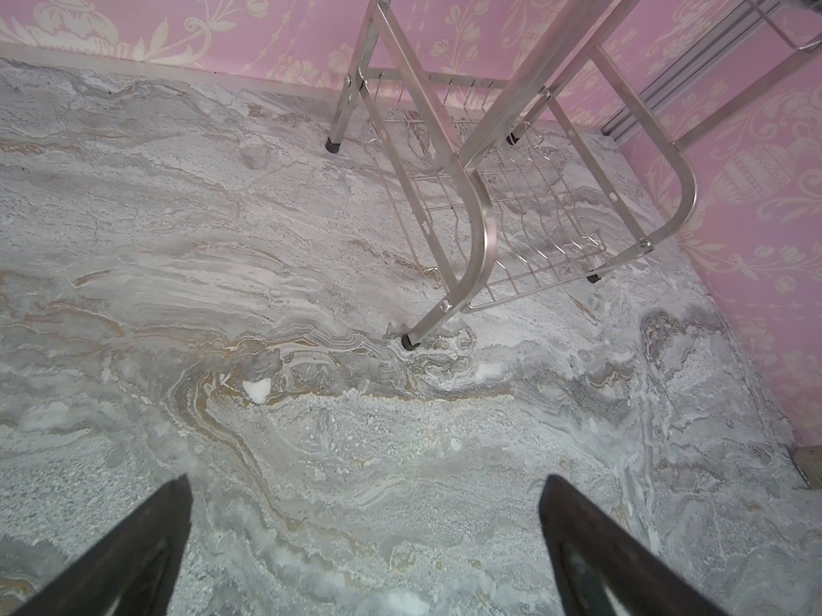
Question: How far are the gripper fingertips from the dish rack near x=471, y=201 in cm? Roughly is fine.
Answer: 19 centimeters

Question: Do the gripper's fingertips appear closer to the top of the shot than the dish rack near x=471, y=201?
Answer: no

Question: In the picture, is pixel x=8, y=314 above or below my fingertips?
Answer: above

